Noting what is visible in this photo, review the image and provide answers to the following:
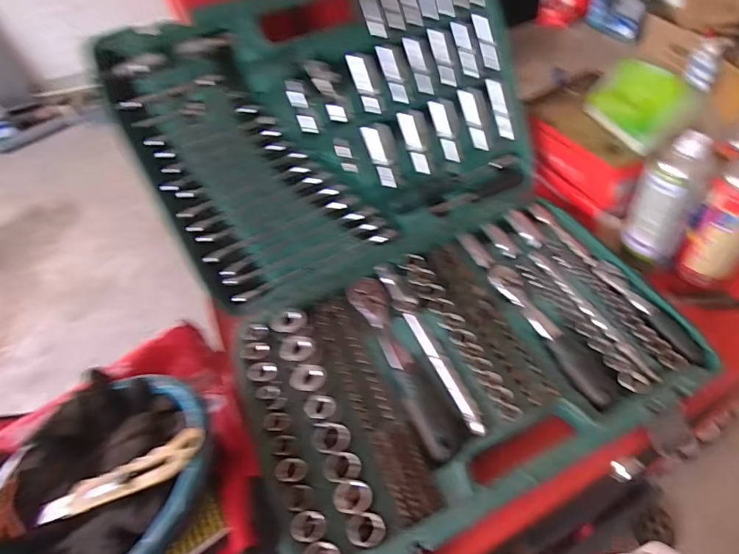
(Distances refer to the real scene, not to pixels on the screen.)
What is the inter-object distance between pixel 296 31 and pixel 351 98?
0.090m

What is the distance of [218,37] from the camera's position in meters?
0.498

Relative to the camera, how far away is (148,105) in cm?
50.5

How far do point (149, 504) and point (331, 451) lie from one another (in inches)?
6.23

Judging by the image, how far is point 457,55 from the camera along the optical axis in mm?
561

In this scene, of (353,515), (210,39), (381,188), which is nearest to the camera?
(353,515)

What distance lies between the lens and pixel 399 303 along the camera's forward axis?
0.536 metres

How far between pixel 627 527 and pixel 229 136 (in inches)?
56.60

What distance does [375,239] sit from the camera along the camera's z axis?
1.905 ft

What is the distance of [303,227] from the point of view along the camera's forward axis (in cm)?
57.1

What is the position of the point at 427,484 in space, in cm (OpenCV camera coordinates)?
(5.5, 19.2, 40.0)

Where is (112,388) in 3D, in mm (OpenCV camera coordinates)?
(-266, 118, 498)

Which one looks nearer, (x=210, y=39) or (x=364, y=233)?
(x=210, y=39)

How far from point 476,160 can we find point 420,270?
0.587ft

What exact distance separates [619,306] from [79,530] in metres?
0.572

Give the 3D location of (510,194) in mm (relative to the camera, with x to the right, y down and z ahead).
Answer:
(205, -119, 615)

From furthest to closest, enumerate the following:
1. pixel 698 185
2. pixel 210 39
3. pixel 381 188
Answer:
pixel 381 188, pixel 210 39, pixel 698 185

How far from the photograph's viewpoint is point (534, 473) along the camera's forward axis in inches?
15.22

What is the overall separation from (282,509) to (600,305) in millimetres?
396

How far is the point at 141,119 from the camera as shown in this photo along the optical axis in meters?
0.506

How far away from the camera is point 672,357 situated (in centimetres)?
41.9

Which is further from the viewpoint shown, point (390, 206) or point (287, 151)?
point (390, 206)
